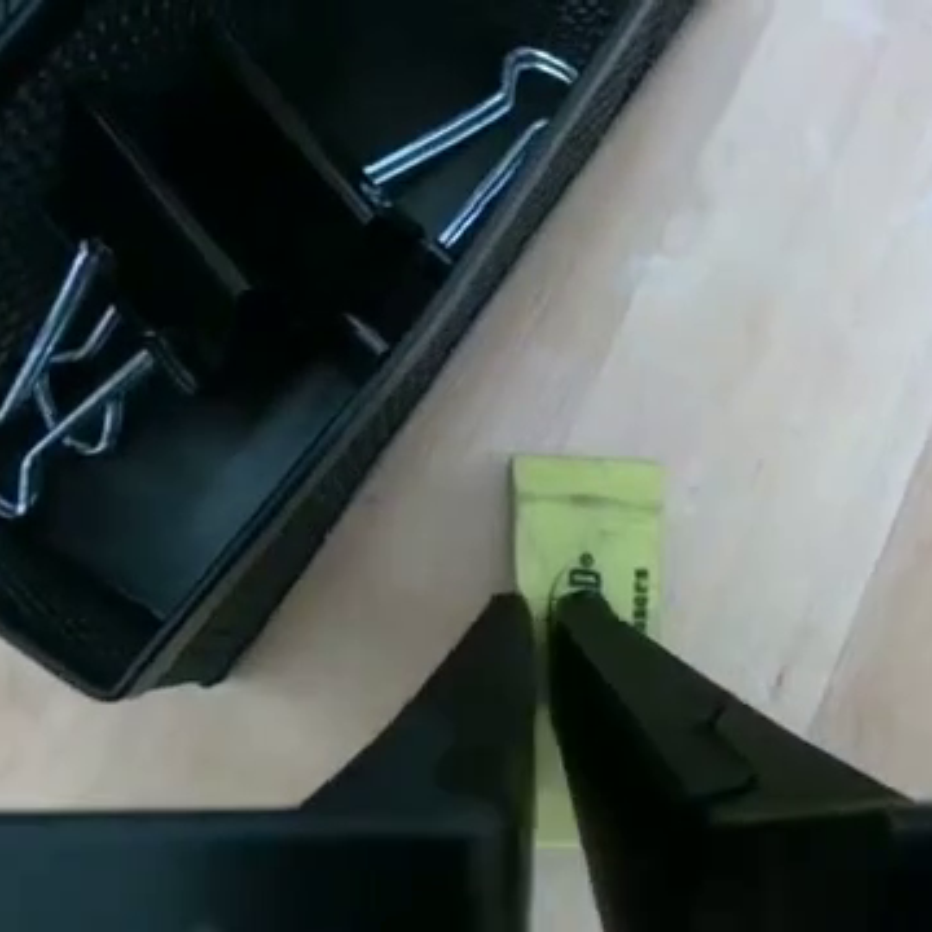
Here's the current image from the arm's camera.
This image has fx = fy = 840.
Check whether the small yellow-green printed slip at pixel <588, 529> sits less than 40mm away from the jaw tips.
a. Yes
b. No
a. Yes
